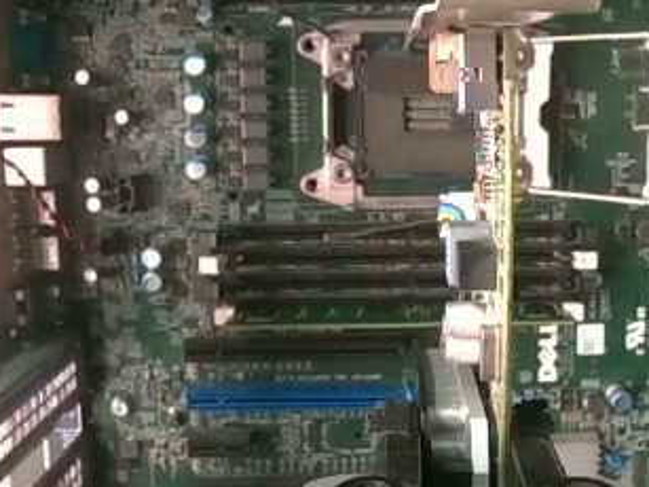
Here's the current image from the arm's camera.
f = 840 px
1. Work out how far the green motherboard @ (123, 85) is from the camera's viewpoint. [m] Number only.
0.340
2. If I drew a straight line from the surface at (614, 263) to the green motherboard @ (123, 85), how long would it be, in m? Number only.
0.213
3. how far away is the surface at (239, 183) from the camera in this shot
[m] Number only.
0.342
4. So how far away from us is the surface at (108, 102) in this picture, in m? Number only.
0.342
5. Estimate the camera's range to the surface at (645, 435). [m] Number only.
0.349
6. how far between the surface at (256, 384) and the surface at (108, 102)
[m] Number only.
0.130
